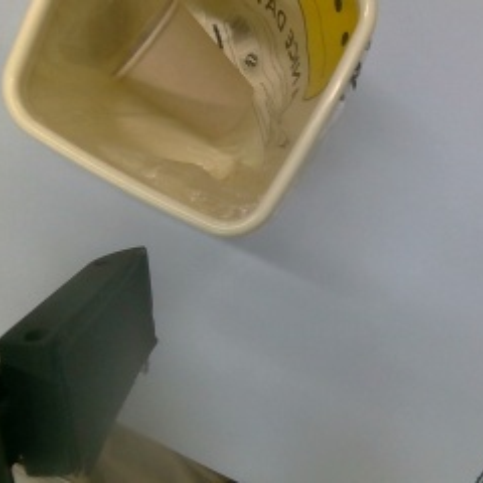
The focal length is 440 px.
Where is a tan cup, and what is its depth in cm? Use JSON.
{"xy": [180, 71], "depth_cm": 28.6}
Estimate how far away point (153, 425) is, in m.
0.413
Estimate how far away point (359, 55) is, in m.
0.221
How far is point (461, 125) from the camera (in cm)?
38.1
